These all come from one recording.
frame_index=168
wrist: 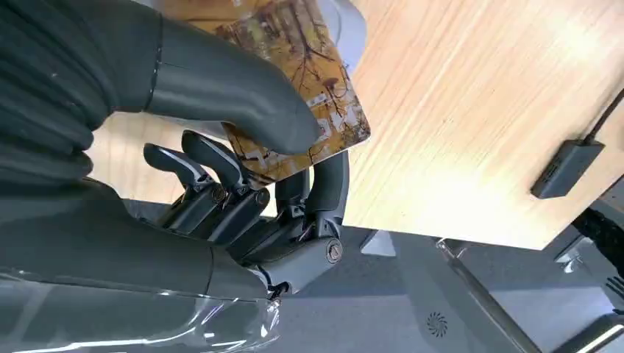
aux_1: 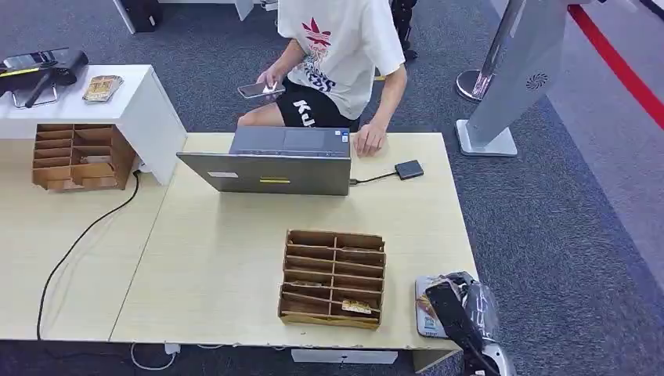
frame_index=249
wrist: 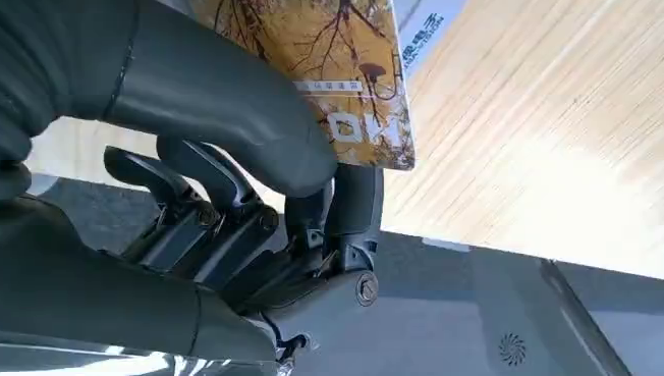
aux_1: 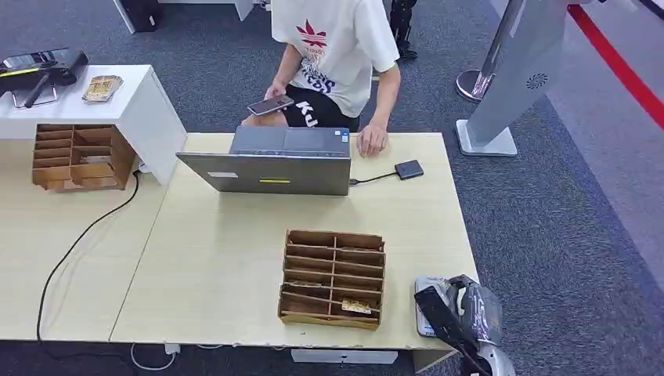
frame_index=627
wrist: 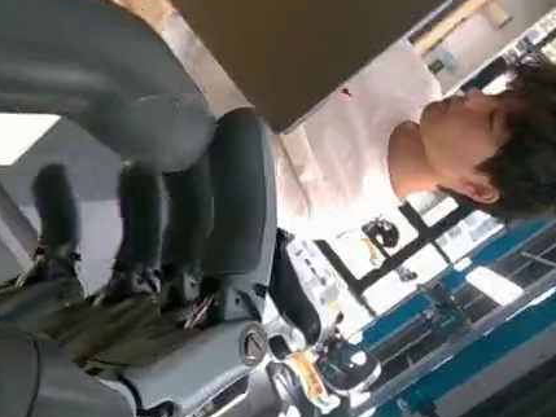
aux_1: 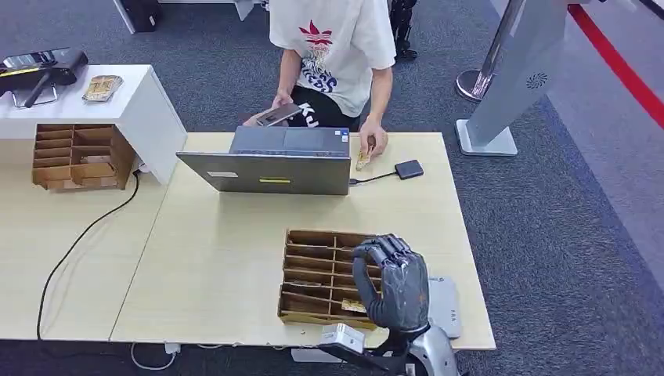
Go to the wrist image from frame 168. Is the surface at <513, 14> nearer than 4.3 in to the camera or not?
No.

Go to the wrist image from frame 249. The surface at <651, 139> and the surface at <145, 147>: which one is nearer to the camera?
The surface at <145, 147>.

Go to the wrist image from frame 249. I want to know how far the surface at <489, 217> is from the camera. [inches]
11.4 in.

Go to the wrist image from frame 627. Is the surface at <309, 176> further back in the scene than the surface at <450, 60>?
No.

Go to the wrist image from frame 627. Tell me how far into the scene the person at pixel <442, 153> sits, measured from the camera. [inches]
38.4 in.

